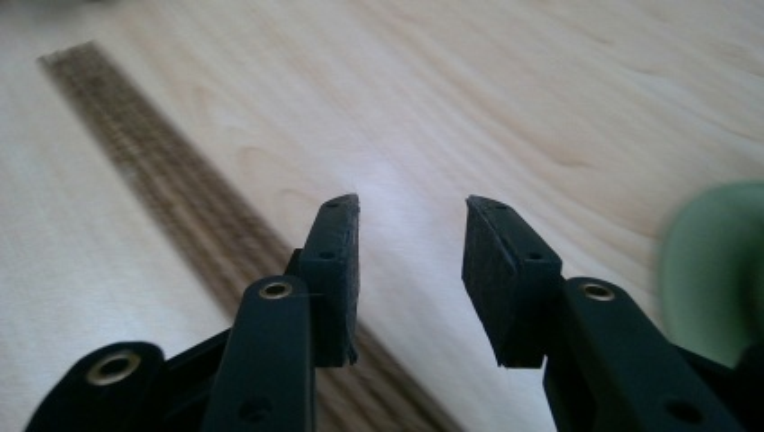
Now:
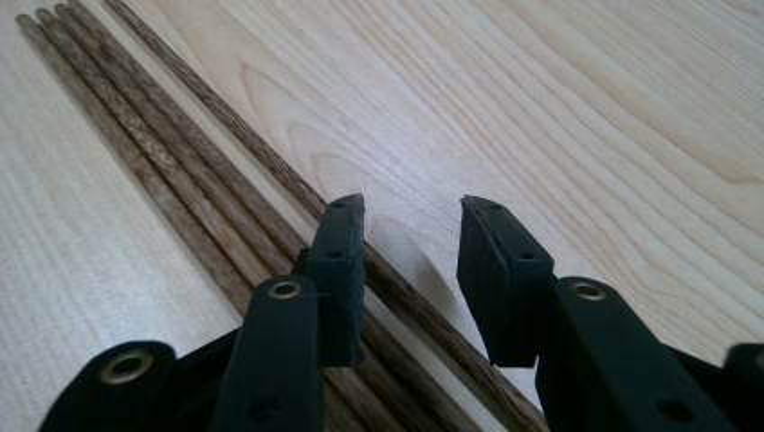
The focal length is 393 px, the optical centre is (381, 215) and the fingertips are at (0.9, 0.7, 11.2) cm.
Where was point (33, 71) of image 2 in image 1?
[45, 95]
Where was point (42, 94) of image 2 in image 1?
[51, 111]
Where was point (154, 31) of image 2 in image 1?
[135, 65]
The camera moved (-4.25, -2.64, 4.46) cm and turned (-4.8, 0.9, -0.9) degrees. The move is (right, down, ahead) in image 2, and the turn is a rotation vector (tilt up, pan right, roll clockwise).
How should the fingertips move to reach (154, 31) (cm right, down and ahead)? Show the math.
Same point in image 1: (135, 65)
Lens distortion: small
With the camera's turn undone = (135, 65) rotated by (4.8, -0.9, 0.9) degrees = (120, 20)
Shift in x = 120 - 154 = -34 px
Pixels from centre = 120 - 381 = -261 px
Depth = (focal length × move right - pixels from centre × move ahead) / shift = (393 × (-4.25) - (-261) × 4.46) / (-34) = (-1670.25 - (-1164.06)) / (-34) = -506.19 / (-34) = 14.9 cm
Right of the camera ≈ -8.7 cm
Down from the camera ≈ -7.1 cm
From the fingertips = (right, down, depth) - fingertips = (-8.7, -7.1, 14.9) - (0.9, 0.7, 11.2) = (-9.6, -7.8, 3.7) cm
Between the fingers? no
